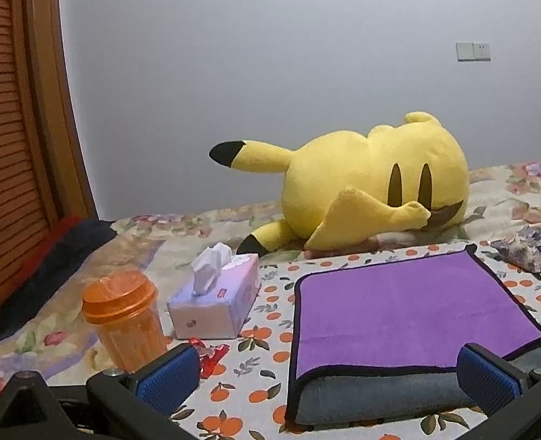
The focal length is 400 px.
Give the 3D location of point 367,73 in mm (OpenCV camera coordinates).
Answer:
(421, -670, 1695)

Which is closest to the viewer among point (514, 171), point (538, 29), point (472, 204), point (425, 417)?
point (425, 417)

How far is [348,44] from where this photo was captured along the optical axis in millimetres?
1666

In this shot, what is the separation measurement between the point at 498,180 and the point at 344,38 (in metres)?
1.03

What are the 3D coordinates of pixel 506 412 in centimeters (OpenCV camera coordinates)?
(4.9, 4.0, 6.6)

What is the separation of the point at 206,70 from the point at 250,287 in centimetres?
146.7

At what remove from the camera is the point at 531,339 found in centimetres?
36.2

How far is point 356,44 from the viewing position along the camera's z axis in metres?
1.66

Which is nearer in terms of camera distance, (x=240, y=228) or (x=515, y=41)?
(x=240, y=228)

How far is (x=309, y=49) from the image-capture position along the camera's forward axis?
169.4 centimetres

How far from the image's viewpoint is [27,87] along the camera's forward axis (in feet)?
2.79

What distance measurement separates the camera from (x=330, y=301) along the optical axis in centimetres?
54.6

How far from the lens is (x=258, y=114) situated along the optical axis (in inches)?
71.23

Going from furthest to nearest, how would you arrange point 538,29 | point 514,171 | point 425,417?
point 538,29, point 514,171, point 425,417

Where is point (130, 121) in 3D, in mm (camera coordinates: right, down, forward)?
(-713, -496, 1888)

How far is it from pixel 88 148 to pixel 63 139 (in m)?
0.19

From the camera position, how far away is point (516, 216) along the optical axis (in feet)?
2.50

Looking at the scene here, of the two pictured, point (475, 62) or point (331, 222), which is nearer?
point (331, 222)

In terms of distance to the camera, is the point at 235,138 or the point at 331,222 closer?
the point at 331,222

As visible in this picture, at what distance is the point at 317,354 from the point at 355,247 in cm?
35.3

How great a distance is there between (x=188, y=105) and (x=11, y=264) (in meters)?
1.25

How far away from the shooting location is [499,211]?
2.624ft

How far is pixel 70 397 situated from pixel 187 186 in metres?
1.91
